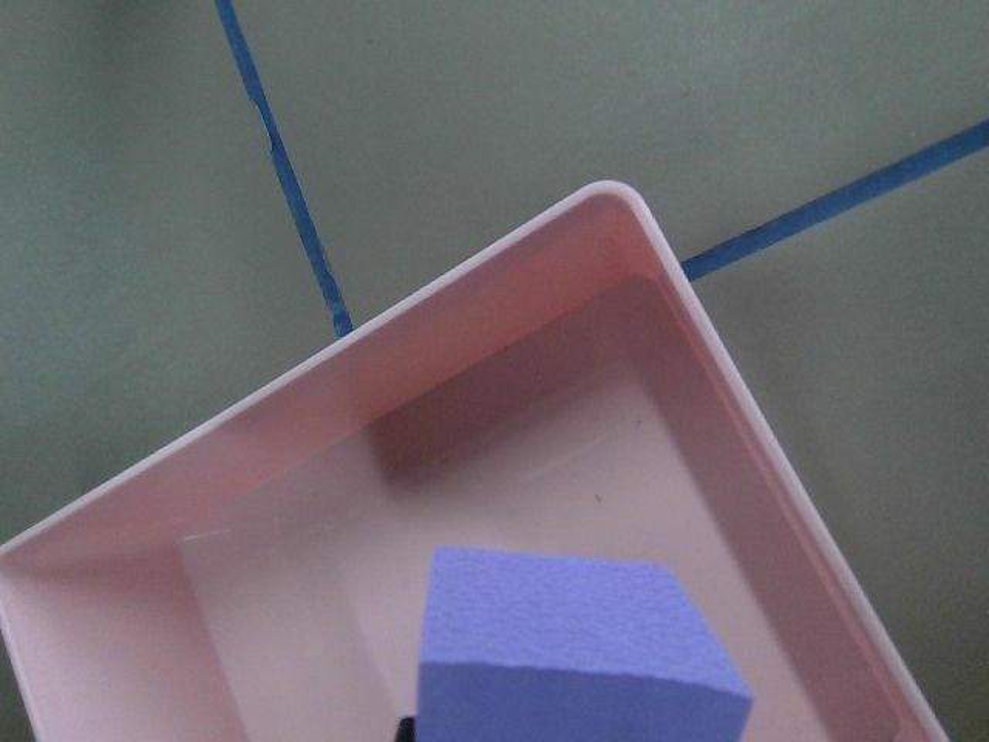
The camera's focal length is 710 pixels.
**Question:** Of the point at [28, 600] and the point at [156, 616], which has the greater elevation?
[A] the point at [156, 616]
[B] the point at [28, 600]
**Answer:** [B]

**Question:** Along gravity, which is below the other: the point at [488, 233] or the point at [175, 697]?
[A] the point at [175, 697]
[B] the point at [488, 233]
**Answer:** [B]

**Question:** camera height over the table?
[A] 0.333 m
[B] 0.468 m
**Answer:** [A]

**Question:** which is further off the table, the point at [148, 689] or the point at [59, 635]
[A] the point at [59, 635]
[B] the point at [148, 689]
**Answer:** [A]

